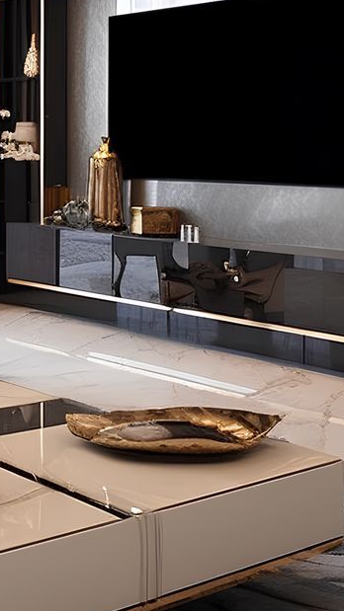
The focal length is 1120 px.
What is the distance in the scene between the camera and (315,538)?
2.44 m

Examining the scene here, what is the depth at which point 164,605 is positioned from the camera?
2.17 m

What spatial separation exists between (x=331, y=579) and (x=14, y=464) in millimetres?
809

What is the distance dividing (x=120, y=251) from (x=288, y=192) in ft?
3.35

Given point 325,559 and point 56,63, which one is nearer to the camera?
point 325,559

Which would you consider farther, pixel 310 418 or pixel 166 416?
pixel 310 418

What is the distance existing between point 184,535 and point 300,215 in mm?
3648

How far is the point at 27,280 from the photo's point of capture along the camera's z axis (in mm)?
6975

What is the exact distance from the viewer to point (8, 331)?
20.7 ft

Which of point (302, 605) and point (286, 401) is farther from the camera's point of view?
point (286, 401)

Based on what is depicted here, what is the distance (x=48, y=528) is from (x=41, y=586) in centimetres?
11

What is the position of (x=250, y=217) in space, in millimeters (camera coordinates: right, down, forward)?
(420, -470, 5963)

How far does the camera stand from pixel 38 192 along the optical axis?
710cm

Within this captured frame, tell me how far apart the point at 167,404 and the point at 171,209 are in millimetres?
1969

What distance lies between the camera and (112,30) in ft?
21.5

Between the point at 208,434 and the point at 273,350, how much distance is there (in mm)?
2872

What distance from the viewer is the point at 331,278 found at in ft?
16.4

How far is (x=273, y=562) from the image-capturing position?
2.36 metres

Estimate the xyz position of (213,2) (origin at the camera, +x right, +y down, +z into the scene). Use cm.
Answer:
(22, -163, 592)

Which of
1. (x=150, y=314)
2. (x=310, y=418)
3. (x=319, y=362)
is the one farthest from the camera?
(x=150, y=314)

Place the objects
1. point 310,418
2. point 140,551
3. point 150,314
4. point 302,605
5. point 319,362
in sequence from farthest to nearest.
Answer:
point 150,314
point 319,362
point 310,418
point 302,605
point 140,551

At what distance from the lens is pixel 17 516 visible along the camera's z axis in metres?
2.13

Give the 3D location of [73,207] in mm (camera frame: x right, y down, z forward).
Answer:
(-586, -584, 6668)
